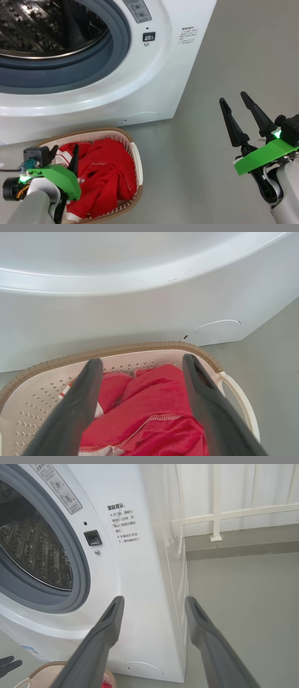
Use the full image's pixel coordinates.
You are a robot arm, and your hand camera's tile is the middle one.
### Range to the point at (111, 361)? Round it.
approx. 10 inches

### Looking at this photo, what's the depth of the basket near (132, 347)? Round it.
approx. 10 inches

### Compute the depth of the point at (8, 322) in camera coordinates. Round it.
approx. 8 inches

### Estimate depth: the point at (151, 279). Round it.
approx. 8 inches

